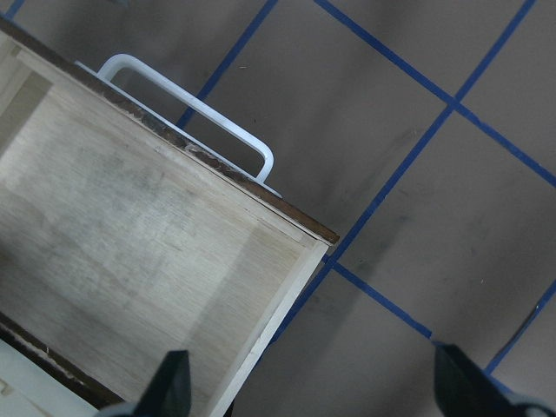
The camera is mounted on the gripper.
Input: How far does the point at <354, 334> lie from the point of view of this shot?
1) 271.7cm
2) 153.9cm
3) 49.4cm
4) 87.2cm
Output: 3) 49.4cm
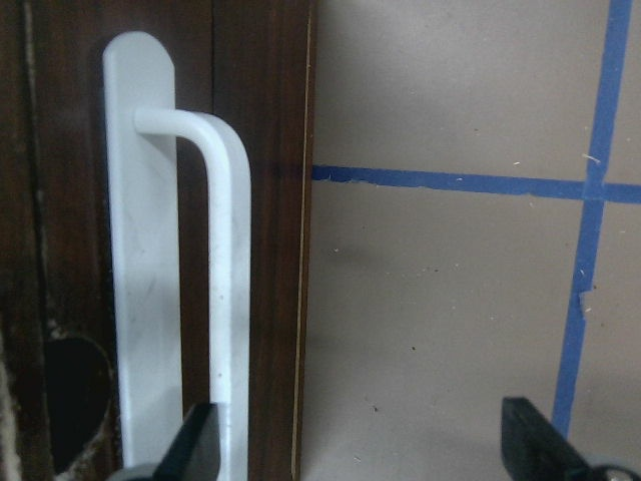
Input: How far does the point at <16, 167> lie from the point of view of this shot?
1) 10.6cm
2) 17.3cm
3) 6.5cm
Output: 1) 10.6cm
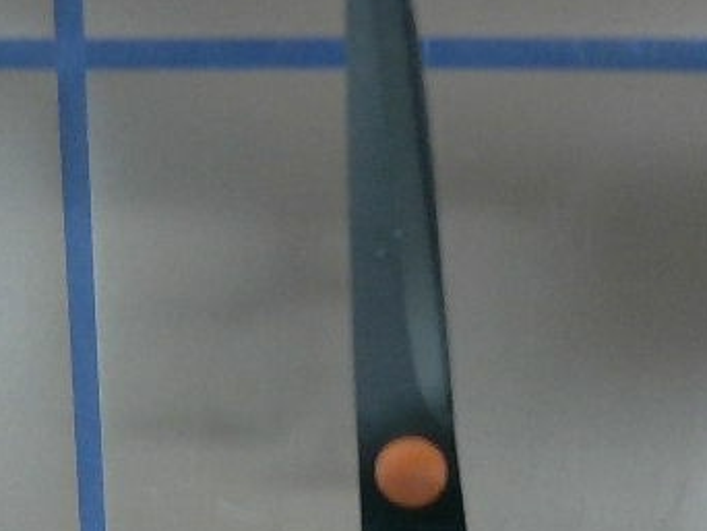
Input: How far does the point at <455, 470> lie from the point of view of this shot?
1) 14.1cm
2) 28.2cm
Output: 1) 14.1cm
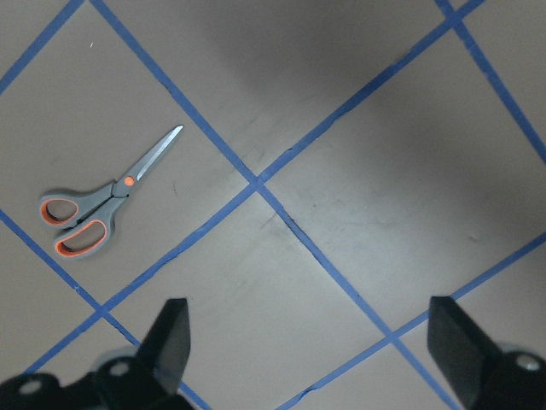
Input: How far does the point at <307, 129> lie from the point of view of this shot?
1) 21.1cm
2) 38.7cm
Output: 2) 38.7cm
